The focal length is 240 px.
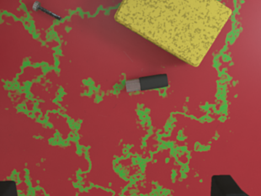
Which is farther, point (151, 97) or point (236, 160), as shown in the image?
point (236, 160)

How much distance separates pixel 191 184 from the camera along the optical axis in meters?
0.298

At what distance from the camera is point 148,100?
10.69 inches

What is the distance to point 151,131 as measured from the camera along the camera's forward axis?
0.281 metres

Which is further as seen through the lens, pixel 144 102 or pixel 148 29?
pixel 144 102

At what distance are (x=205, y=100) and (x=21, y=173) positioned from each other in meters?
0.230

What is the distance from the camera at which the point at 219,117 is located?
10.97 inches

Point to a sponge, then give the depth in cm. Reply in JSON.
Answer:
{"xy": [175, 24], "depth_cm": 22.3}

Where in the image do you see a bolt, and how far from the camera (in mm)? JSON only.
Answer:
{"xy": [39, 6], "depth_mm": 239}

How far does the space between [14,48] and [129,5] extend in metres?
0.130

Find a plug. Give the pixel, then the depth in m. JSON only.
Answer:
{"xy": [147, 83], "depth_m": 0.255}

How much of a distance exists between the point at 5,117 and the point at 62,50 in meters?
0.101

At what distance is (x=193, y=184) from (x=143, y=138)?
86 millimetres

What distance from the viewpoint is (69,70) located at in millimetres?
261

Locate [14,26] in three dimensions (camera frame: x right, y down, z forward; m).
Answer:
(-0.119, -0.073, 0.249)

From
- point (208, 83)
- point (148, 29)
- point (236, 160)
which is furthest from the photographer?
point (236, 160)

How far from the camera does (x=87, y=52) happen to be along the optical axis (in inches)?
10.14

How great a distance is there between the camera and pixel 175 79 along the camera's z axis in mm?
267

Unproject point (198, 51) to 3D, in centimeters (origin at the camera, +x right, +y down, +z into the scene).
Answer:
(6.4, -4.3, 22.9)

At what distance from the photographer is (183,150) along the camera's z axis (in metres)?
0.287
